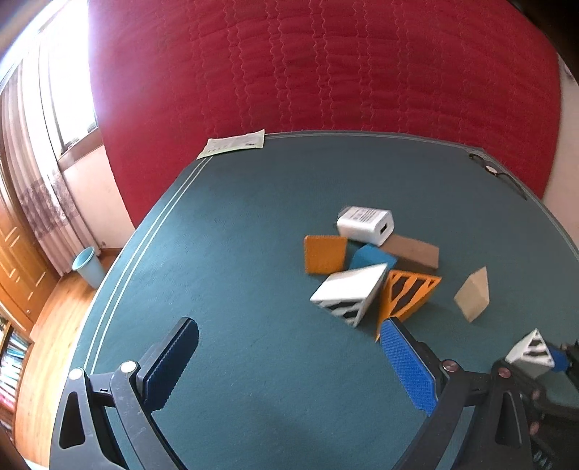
In terms of distance to the camera, which is greater: the paper tag at x=250, y=141 or the orange block at x=324, y=252?
Answer:
paper tag
Determine whether the orange block at x=324, y=252 is narrower than 0.7 inches. Reply YES or NO.
Answer:
NO
